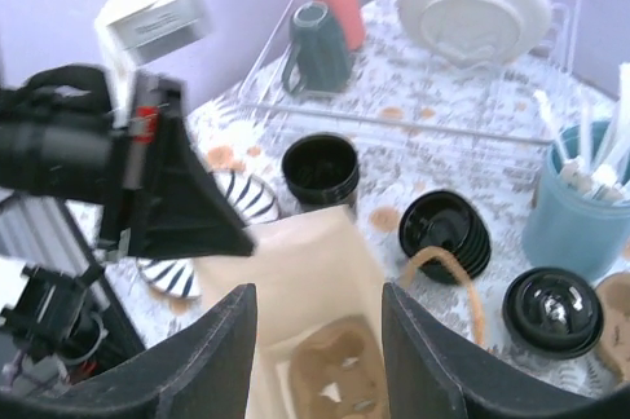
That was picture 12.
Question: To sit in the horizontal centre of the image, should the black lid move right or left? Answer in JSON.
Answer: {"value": "left"}

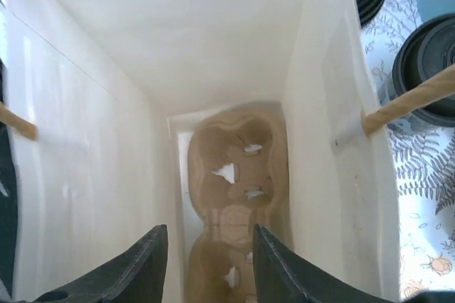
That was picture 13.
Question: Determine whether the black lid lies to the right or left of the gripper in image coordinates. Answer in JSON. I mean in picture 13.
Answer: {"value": "right"}

